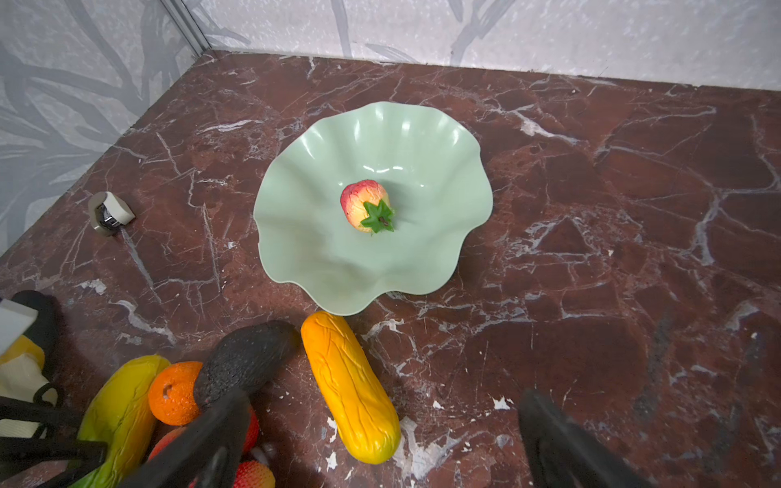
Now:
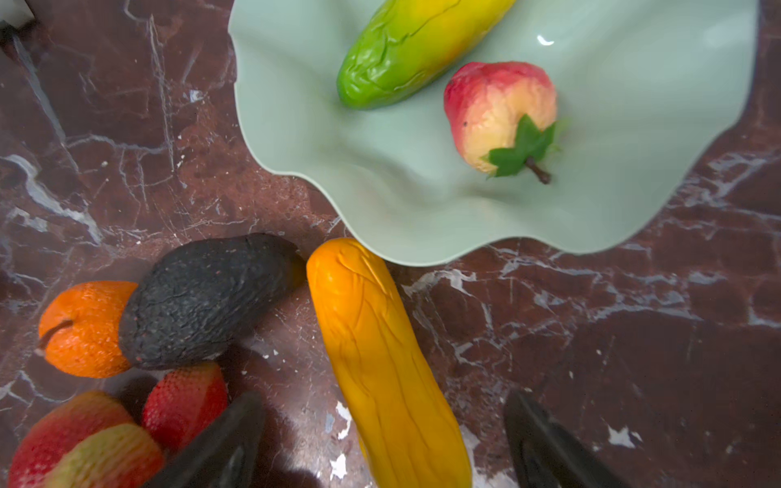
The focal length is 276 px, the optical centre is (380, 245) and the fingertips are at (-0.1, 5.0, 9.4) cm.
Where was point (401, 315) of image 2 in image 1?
[355, 348]
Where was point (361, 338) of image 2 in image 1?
[330, 362]
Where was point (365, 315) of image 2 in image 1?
[332, 349]
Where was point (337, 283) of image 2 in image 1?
[315, 333]
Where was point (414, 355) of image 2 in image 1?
[363, 370]
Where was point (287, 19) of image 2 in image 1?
[282, 201]
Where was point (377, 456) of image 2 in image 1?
[346, 435]
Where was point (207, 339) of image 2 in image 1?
[245, 383]
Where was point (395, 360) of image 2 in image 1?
[351, 372]
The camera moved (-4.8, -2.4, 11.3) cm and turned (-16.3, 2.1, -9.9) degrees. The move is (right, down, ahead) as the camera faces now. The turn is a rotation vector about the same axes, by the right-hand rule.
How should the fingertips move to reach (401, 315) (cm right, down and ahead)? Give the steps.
Match in image 1: (355, 348)
Lens distortion: small
Corrected for the turn = (355, 348) rotated by (16.3, -2.1, 9.9) degrees = (337, 259)
Shift in x = 337 - 401 = -64 px
Pixels from centre = 337 - 380 = -43 px
Depth = (focal length * move right - pixels from centre * move ahead) / shift = (276 * (-4.8) - (-43) * 11.3) / (-64) = (-1324.8 - (-485.9)) / (-64) = -838.9 / (-64) = 13.1 cm
Right of the camera ~ 1.0 cm
Down from the camera ~ 3.1 cm
Offset = (right, down, depth) - fingertips = (1.0, 3.1, 13.1) - (-0.1, 5.0, 9.4) = (1.1, -1.9, 3.7) cm
Between the fingers? no
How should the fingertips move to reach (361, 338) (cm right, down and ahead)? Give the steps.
Match in image 1: (330, 362)
Lens distortion: small, but non-square pixels can throw off triangulation
Depth by eye ~ 11.8 cm
Right of the camera ~ -0.8 cm
Down from the camera ~ 3.8 cm
Offset = (right, down, depth) - fingertips = (-0.8, 3.8, 11.8) - (-0.1, 5.0, 9.4) = (-0.7, -1.2, 2.4) cm
Between the fingers? no
